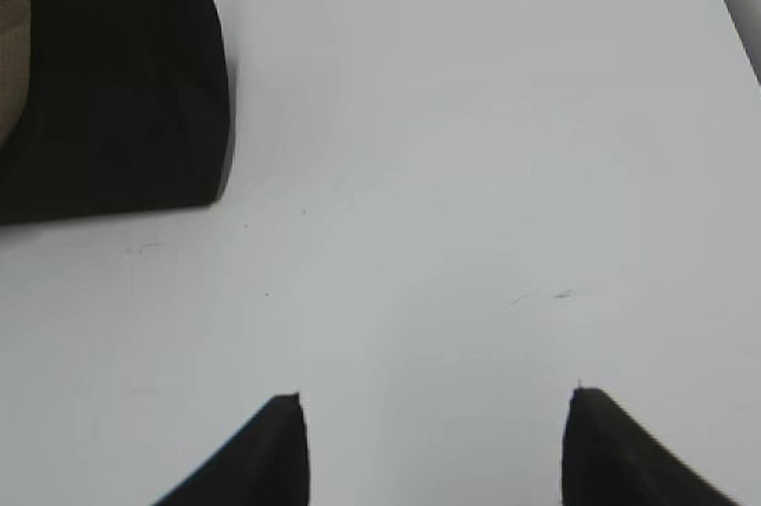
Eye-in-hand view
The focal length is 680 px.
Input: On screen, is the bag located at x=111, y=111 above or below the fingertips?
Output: The bag located at x=111, y=111 appears above the fingertips in the picture.
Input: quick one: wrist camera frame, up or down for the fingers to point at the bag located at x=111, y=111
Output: Pointing the TCP at the bag means moving it in the image up.
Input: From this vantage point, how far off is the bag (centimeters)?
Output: The estimated depth of the bag from the camera is 37.2 cm.
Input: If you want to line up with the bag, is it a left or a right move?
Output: The lateral correction needed for the bag is to the left.
